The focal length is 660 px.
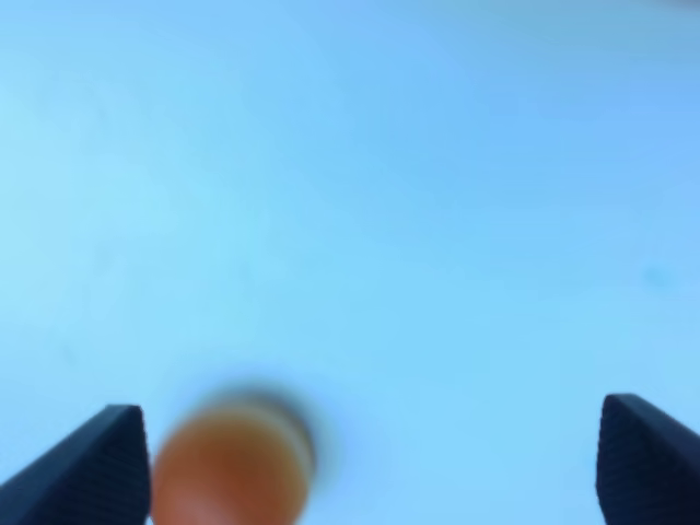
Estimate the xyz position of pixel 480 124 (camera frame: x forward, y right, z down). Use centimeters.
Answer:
(25.2, 4.8, -5.3)

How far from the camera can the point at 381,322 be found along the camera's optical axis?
10.94 inches

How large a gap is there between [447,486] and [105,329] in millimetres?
166

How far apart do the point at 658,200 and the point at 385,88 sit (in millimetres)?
110

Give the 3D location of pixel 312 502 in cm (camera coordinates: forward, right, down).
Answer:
(30.7, -1.8, 10.9)

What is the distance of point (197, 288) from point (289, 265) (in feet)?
0.138

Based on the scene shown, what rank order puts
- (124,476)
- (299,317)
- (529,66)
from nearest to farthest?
1. (124,476)
2. (529,66)
3. (299,317)

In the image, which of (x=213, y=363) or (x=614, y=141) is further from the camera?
(x=213, y=363)

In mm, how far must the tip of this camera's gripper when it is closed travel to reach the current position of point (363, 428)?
178

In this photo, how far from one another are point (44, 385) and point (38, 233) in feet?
0.234

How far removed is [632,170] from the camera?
24.8 cm

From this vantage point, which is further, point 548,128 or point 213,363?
point 213,363

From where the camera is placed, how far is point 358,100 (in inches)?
10.05

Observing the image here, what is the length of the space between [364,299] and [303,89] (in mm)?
87

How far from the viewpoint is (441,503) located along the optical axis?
0.977ft

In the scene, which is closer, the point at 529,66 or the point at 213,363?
the point at 529,66

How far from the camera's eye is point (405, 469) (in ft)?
0.972

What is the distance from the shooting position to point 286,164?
0.265m

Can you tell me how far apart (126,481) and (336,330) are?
0.577 ft

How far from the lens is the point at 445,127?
0.832 feet

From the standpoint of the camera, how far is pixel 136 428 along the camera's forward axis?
0.113 meters

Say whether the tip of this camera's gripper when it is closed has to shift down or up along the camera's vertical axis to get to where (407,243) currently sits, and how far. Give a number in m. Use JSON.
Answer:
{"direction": "up", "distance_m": 0.038}

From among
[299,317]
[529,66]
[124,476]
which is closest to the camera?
[124,476]

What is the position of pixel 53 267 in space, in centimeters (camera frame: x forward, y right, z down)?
(29.1, -13.0, 0.2)

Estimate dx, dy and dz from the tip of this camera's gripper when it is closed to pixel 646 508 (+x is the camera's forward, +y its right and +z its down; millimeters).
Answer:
(-20, 41, 6)

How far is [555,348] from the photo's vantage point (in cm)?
27.1

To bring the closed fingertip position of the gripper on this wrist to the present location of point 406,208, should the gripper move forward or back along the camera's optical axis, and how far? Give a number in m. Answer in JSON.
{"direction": "forward", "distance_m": 0.144}
